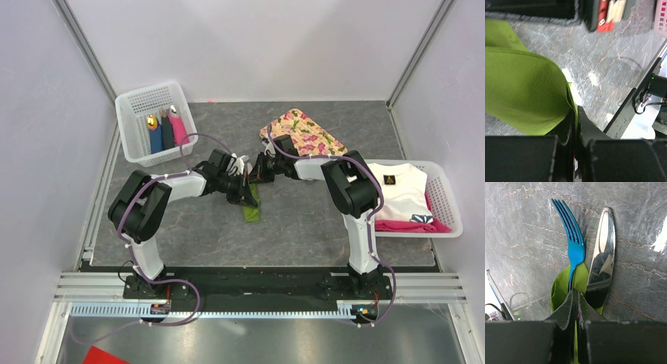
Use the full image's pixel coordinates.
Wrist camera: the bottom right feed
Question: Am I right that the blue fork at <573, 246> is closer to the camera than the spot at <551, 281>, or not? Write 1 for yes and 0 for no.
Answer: 1

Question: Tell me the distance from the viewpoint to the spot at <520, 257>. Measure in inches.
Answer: Around 10.4 inches.

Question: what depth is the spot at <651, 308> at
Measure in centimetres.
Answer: I'd estimate 9.5 centimetres.

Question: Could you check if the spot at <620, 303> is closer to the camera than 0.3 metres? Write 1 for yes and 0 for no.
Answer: 1

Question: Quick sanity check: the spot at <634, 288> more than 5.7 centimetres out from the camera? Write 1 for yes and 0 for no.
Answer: 1

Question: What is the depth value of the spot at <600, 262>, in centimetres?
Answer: Roughly 11.2 centimetres.

